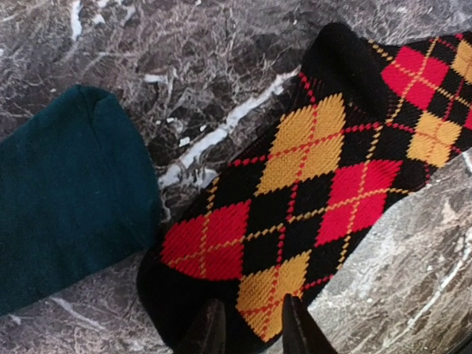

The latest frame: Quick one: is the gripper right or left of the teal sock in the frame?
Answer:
right
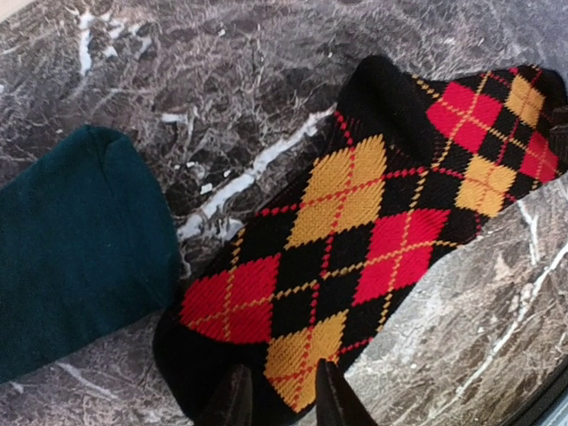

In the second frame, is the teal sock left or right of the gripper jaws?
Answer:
left
